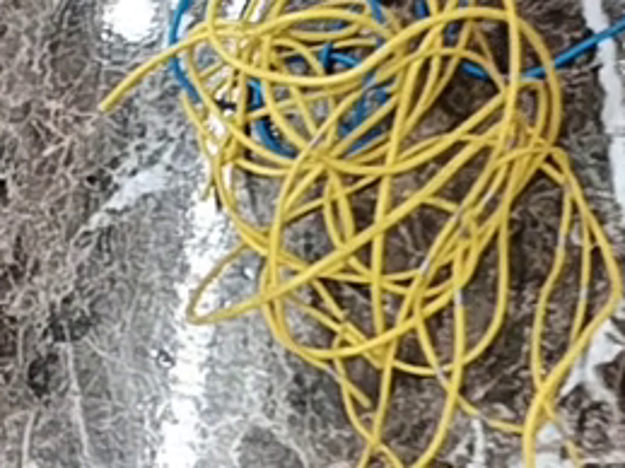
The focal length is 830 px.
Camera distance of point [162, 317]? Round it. 21 cm.
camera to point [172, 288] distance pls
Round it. 21 cm.
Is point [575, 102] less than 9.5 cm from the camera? No.
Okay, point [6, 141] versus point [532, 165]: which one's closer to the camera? Point [532, 165].
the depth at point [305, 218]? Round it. 20 cm.
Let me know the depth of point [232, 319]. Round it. 21 cm.
